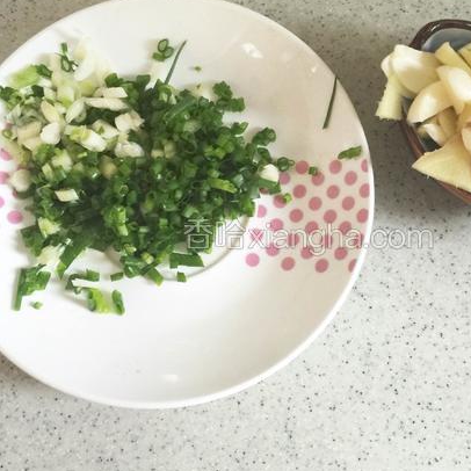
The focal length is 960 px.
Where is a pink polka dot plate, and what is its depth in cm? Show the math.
Location: (248, 255)
Opposite edges: (8, 356), (339, 88)
Size in pixels = sqrt((339 - 8)**2 + (356 - 88)**2) = 426 px
True size ~ 19.9 cm
Distance from the camera = focal length * true size / size in pixels = 960 * 19.9 / 426 = 44.8 cm
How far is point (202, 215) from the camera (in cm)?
44.4
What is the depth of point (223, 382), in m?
0.427
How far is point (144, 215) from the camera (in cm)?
44.2
